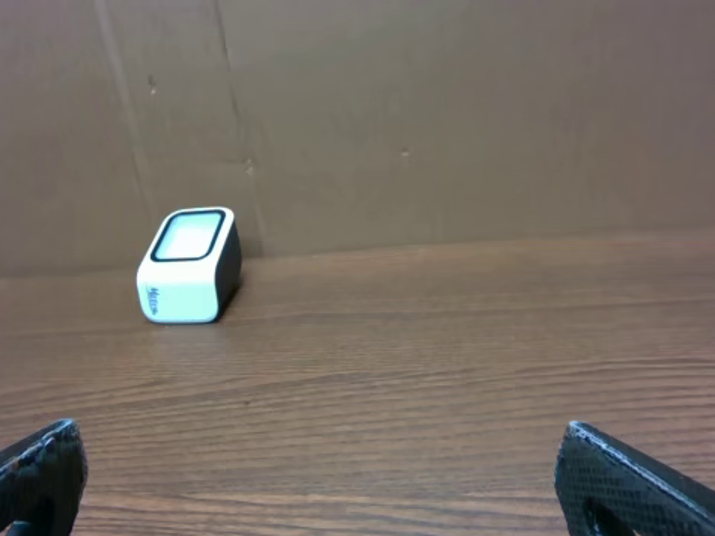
What is the distance that the fingertips are from the scanner at (188, 264)?
=> 17.1in
